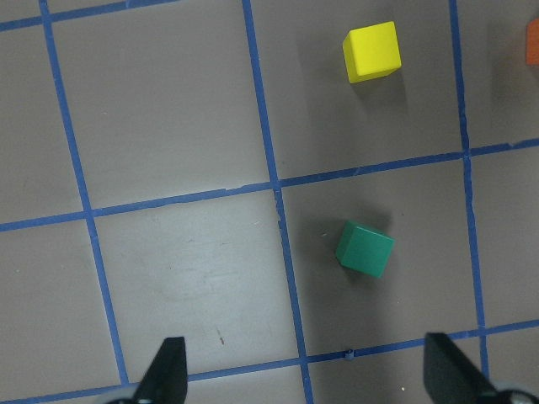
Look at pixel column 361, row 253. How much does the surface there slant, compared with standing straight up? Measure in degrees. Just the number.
89
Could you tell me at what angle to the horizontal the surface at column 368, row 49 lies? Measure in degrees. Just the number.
1
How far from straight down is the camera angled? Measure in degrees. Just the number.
7
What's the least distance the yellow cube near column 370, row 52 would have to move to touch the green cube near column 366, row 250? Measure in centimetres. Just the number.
15.9
